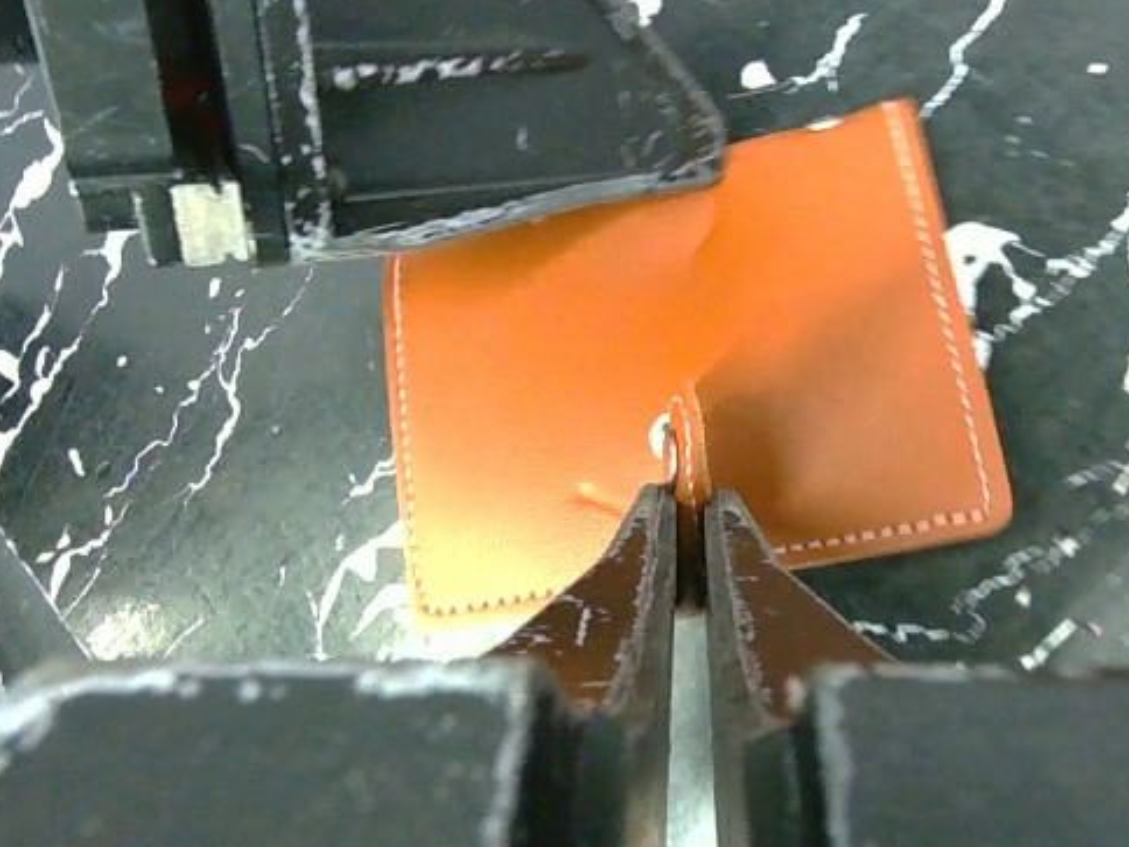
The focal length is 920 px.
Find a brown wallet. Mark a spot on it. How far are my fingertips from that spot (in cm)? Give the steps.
Where the fingertips would meet: pixel (693, 519), depth ≈ 14.9 cm
Brown wallet: pixel (770, 320), depth ≈ 16.1 cm
Forward = object depth − fingertip depth = 16.1 − 14.9 = 1.2 cm
Right of the fingertips ≈ 1.3 cm
Down from the fingertips ≈ -3.3 cm
Straight-line distance = √(forward² + right² + down²) = √(1.2² + 1.3² + (-3.3)²) = 3.7 cm
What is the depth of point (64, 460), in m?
0.216
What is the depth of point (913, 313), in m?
0.157
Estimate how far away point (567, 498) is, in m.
0.164
